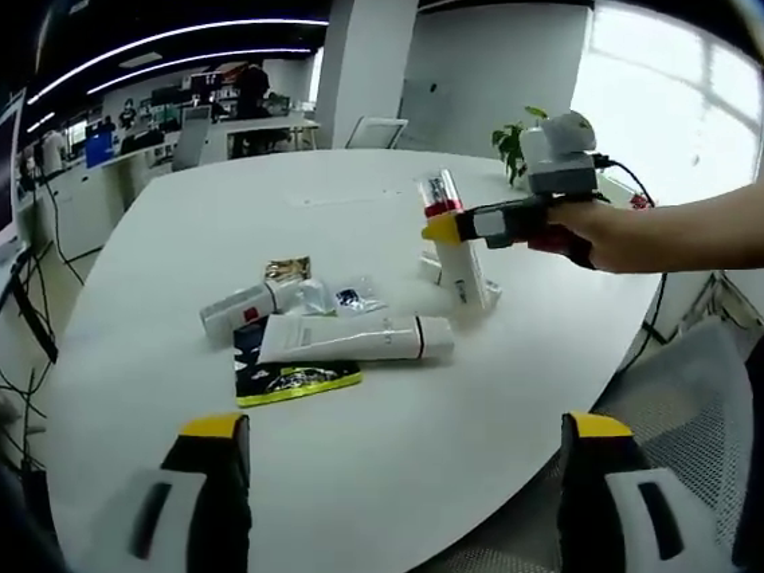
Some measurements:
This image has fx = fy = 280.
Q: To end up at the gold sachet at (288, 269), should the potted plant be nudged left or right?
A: left
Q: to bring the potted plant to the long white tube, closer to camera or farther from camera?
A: closer
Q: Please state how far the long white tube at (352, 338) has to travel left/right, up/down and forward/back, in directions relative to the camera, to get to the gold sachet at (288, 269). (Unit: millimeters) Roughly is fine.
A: left: 111 mm; up: 74 mm; forward: 105 mm
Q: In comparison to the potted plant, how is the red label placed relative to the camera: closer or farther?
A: closer
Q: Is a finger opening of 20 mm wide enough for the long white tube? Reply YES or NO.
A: NO
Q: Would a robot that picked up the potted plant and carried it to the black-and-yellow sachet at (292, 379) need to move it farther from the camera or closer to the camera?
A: closer
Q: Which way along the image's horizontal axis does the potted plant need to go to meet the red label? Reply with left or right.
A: left
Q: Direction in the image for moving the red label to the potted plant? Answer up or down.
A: up
